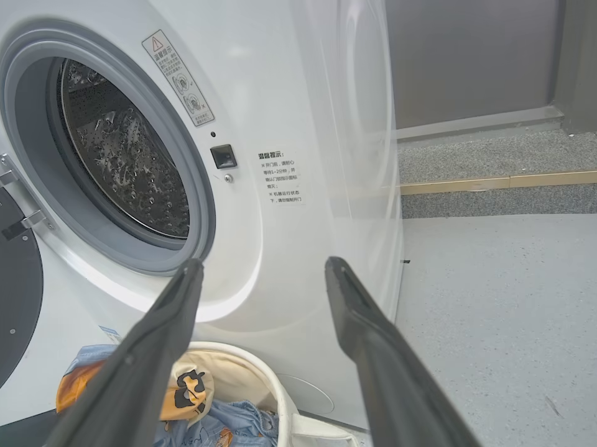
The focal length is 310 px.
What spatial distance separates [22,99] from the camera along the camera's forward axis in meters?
0.34

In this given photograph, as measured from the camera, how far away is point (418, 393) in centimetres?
6.4

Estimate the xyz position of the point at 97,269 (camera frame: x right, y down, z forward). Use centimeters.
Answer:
(-35.9, 8.3, 50.6)

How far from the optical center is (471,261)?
757 mm

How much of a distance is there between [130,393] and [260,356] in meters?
0.41

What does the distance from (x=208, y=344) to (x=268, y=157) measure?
1.083 feet

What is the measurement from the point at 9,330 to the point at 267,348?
1.338ft

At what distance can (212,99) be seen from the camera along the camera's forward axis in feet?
0.83

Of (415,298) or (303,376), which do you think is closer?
(303,376)

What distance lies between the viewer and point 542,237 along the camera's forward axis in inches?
30.45

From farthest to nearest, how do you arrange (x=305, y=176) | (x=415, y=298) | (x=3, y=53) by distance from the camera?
(x=415, y=298), (x=3, y=53), (x=305, y=176)

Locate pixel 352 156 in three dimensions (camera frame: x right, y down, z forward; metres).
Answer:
(0.053, -0.068, 0.318)

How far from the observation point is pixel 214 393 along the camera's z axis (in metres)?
0.45

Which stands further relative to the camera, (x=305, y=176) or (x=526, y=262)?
(x=526, y=262)

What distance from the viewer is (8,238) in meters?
0.42

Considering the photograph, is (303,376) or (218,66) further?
(303,376)

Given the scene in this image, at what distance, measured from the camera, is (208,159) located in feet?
0.96

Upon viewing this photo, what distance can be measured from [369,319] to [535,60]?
1.18m

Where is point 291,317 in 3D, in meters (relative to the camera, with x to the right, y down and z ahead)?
(-0.009, 0.111, 0.361)

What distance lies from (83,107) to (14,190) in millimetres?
170

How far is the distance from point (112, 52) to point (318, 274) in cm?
28.4

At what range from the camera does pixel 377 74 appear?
0.44 metres

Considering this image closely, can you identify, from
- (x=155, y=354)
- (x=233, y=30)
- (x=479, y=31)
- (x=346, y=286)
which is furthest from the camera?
(x=479, y=31)
